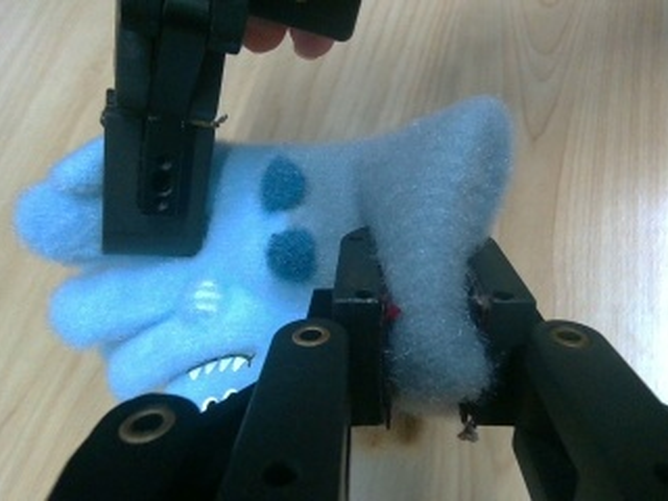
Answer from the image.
(1) Along the camera's optical axis, how much farther is the spot at (577, 165) than the spot at (454, 483)?
Solution: The spot at (577, 165) is farther by 26 mm.
(2) Relative to the spot at (341, 176), how far back does the spot at (385, 462) sit?
Solution: Close to 56 mm.
(3) Compared with the spot at (49, 88), is the blue sock at (274, 245) closer to the camera? (yes/no)
Solution: yes
(4) What's the z-distance of the spot at (330, 362) from the camera?
Solution: 63 mm from the camera.
(5) What's the z-distance of the spot at (257, 278) from the camera?
Solution: It's roughly 109 mm from the lens.
(6) Report the point-to-point distance between the spot at (49, 88) and the blue sock at (274, 245).
Solution: They're about 320 mm apart.
